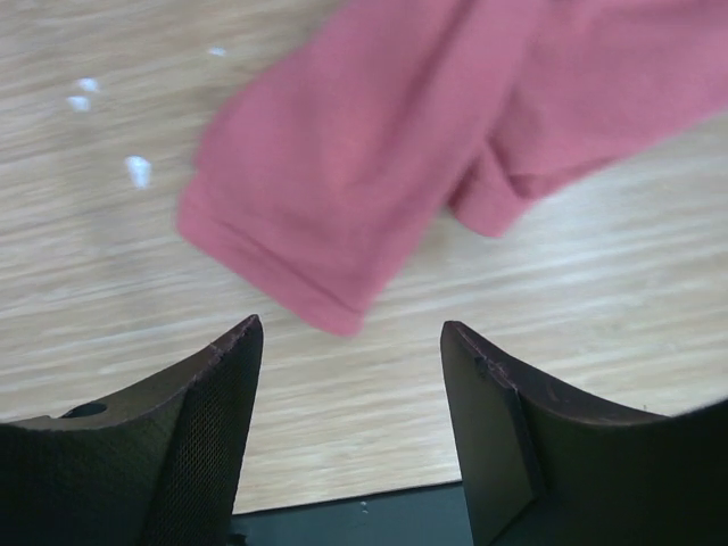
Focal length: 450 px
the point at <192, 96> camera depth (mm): 214
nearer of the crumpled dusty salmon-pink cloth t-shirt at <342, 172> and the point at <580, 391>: point at <580, 391>
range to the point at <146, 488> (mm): 67
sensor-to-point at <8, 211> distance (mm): 234
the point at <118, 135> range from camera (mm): 221
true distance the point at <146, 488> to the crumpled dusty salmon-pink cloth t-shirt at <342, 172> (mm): 179
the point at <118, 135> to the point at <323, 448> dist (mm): 209
